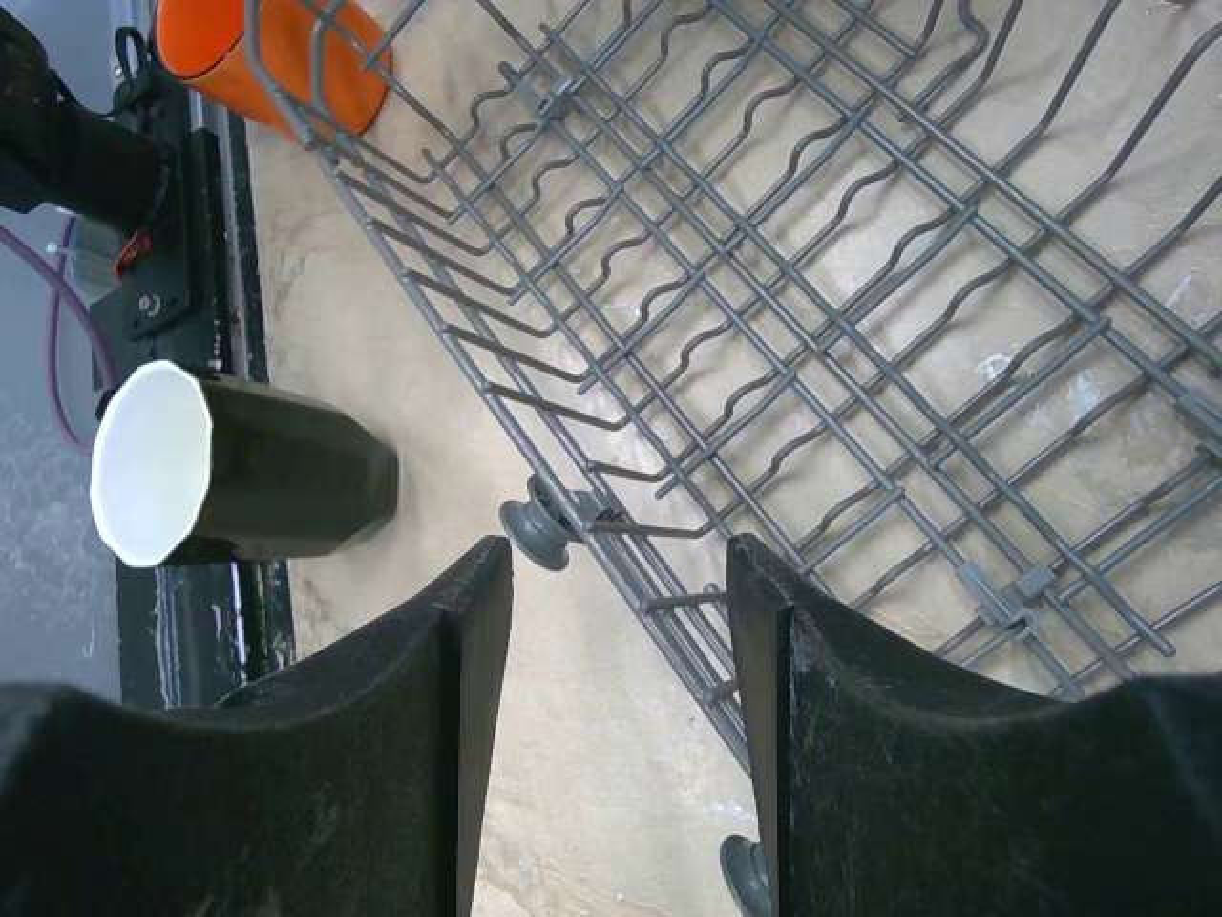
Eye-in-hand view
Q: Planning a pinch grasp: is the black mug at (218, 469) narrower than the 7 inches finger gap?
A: yes
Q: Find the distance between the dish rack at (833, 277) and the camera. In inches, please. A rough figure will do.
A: 11
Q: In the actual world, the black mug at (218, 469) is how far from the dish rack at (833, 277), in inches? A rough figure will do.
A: 10
